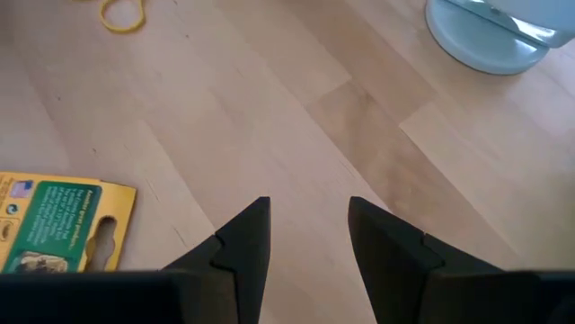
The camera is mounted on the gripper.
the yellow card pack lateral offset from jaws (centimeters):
left by 13.4
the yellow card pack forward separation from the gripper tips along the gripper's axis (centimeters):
4.0
